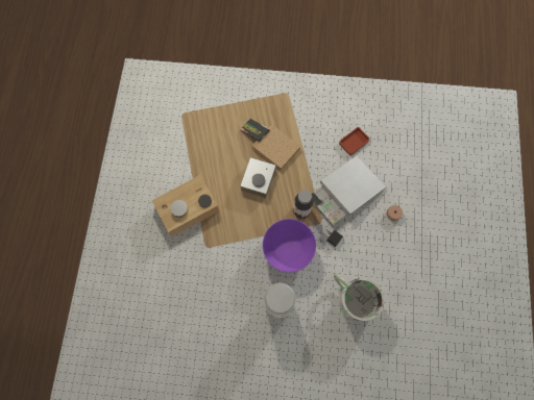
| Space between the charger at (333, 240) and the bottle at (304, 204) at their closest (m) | 0.054 |
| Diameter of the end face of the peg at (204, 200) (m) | 0.032 |
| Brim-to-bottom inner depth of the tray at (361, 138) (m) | 0.009 |
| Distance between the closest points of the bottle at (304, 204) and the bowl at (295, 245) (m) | 0.024 |
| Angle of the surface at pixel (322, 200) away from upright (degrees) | 89 |
